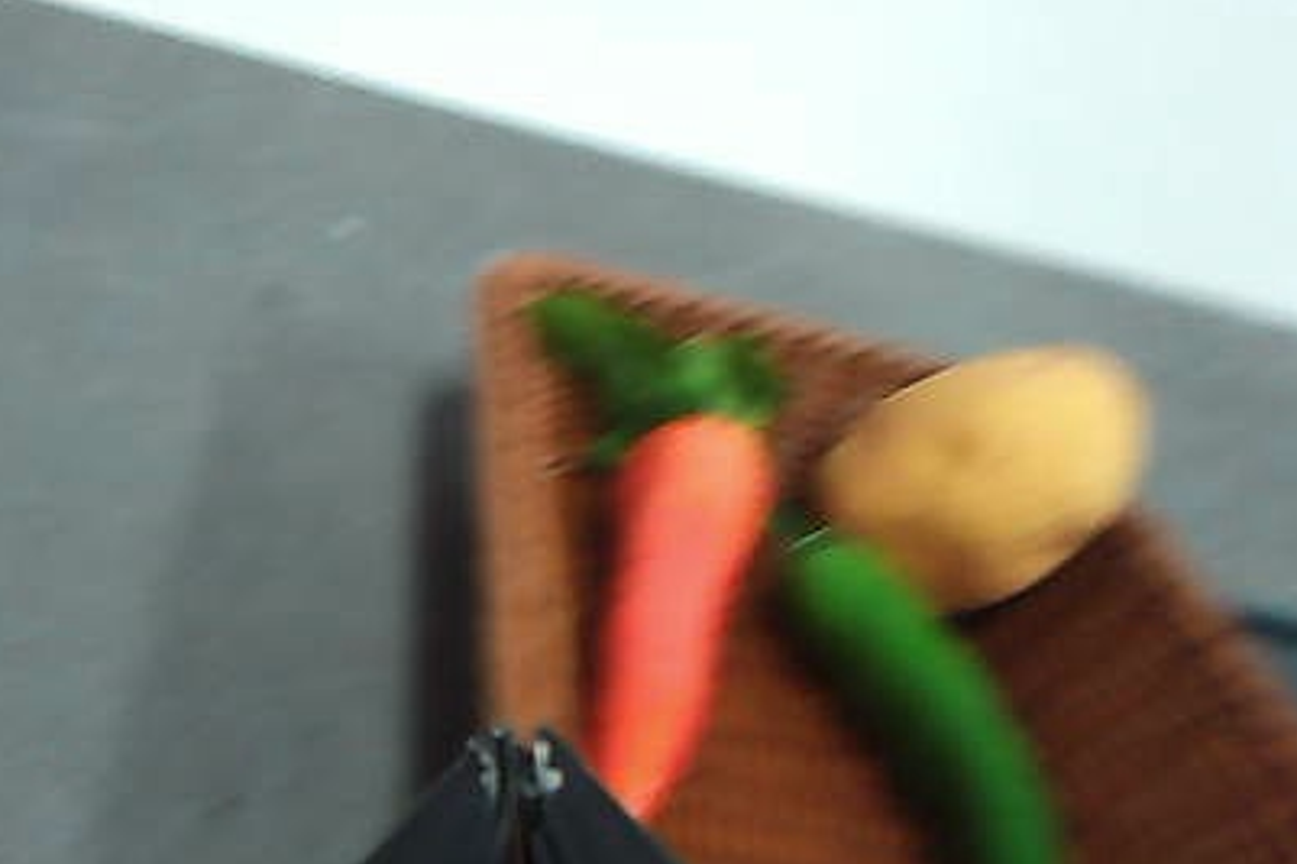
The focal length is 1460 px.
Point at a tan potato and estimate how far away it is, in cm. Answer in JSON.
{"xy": [988, 467], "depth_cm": 39.4}
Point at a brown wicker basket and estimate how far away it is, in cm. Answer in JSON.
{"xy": [1272, 839], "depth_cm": 32.4}
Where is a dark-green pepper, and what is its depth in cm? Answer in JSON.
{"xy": [949, 762], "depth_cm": 34.2}
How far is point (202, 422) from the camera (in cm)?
42.4
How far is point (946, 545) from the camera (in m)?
0.403
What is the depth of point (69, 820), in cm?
28.5
